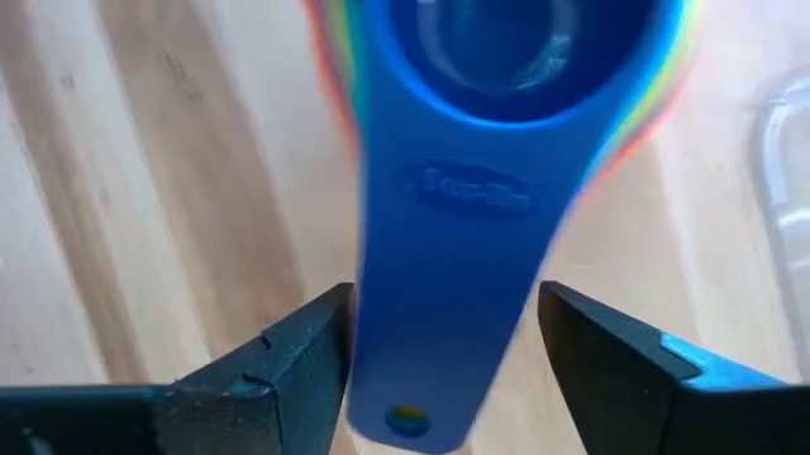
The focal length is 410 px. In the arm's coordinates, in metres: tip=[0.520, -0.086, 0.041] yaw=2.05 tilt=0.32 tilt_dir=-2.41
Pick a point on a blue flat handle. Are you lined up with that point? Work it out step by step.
Blue flat handle: pixel (443, 254)
Spot straight below the gripper: (451, 298)
Offset right in the picture ~ -0.002 m
Offset up in the picture ~ 0.014 m
Picture right, in the arm's axes = (cos(yaw), sin(yaw)) = (cos(2.05), sin(2.05)) = (-0.461, 0.887)
Picture up, in the arm's axes = (-sin(yaw), cos(yaw)) = (-0.887, -0.461)
Move = offset right * picture right + offset up * picture up = -0.002 * (-0.461, 0.887) + 0.014 * (-0.887, -0.461) = (-0.011, -0.008) m
New position = tip + move = (0.520, -0.086) + (-0.011, -0.008) = (0.509, -0.094) m
Length of the move = sqrt((-0.011)**2 + (-0.008)**2) = 0.014 m
Lined up (within 0.02 m)? 0.014 < 0.02, so yes
